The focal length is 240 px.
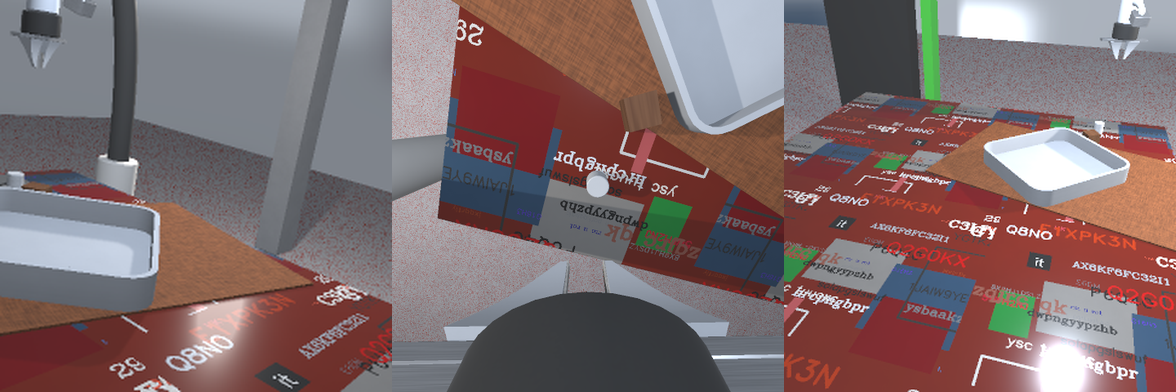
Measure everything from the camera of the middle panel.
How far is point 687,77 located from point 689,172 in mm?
113

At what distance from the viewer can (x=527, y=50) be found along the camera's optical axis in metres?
0.263

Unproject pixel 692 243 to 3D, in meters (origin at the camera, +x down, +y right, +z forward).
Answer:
(0.069, 0.149, 0.341)

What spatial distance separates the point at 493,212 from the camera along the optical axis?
32.1 cm

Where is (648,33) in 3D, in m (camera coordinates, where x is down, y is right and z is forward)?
(-0.167, 0.062, 0.245)

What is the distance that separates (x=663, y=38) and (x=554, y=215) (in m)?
0.235

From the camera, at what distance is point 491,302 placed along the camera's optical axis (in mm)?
1117

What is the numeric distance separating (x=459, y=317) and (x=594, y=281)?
0.684 metres

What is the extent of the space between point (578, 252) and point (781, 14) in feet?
1.185

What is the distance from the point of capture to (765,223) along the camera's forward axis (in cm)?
33.2

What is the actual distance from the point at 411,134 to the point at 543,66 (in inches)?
34.04

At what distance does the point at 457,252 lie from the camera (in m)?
1.032

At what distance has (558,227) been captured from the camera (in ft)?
1.082

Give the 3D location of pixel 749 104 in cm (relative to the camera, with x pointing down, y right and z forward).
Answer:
(-10.7, 18.8, 27.8)

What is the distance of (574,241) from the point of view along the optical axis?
0.337m

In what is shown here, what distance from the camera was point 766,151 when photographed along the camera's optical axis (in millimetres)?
298

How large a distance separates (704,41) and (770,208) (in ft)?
0.751

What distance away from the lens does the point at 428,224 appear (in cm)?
98.8
